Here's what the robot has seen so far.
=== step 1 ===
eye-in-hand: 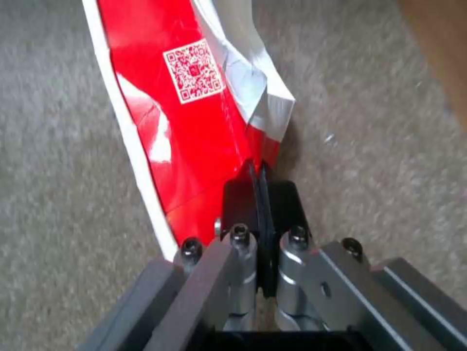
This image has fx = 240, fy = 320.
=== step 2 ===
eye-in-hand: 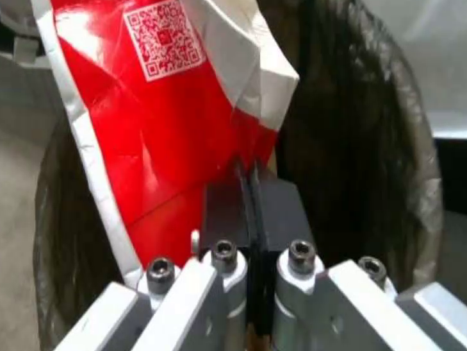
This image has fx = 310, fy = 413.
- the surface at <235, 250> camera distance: 9 centimeters
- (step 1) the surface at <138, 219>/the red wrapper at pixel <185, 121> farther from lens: The surface at <138, 219>
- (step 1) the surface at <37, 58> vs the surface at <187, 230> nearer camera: The surface at <187, 230>
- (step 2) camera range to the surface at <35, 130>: 87 centimeters
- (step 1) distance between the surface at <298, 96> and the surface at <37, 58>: 22 centimeters
